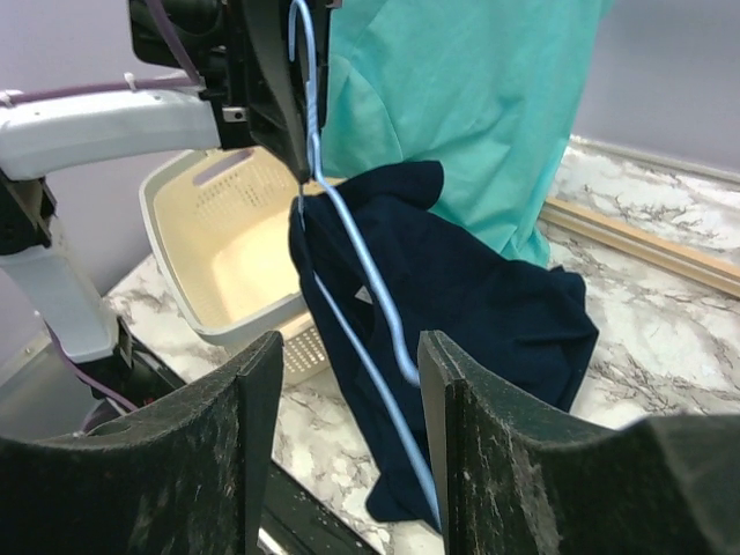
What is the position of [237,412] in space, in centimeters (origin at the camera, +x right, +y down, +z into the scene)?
(-2.8, 2.8, 9.5)

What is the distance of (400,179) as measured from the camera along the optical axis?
1.768 feet

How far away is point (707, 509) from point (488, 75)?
60.2 cm

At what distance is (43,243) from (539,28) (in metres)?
0.62

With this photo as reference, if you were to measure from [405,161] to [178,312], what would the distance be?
484 millimetres

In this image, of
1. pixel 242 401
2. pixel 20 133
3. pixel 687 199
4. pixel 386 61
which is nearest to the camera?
pixel 242 401

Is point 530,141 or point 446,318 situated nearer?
point 446,318

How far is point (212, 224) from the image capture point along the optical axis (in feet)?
2.66

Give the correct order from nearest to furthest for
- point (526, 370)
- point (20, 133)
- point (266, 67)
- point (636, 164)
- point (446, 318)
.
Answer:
point (266, 67)
point (20, 133)
point (526, 370)
point (446, 318)
point (636, 164)

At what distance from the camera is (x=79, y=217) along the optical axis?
80.2 centimetres

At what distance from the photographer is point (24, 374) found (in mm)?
779

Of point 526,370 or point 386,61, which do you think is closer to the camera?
point 386,61

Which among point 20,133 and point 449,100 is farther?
point 449,100

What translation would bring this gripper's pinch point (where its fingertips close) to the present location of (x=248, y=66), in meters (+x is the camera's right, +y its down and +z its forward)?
(-0.076, -0.161, 0.154)

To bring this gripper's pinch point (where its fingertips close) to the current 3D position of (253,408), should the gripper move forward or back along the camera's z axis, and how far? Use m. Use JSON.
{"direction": "back", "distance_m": 0.041}

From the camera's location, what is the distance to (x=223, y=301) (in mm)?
758

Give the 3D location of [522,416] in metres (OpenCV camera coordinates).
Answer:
(0.025, 0.023, 0.076)

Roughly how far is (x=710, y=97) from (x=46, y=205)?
865 millimetres

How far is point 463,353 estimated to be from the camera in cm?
11.8

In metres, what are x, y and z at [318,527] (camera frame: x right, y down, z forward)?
(-0.063, 0.293, 0.533)

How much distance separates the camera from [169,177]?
71.4 centimetres

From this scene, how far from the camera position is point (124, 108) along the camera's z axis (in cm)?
38.0

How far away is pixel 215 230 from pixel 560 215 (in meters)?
0.59

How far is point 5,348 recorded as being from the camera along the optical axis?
31.24 inches

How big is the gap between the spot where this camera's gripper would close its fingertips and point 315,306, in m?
0.29

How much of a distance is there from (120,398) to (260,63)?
546mm

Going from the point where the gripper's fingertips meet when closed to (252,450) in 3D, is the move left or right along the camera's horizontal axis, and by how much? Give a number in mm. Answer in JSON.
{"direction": "left", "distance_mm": 21}
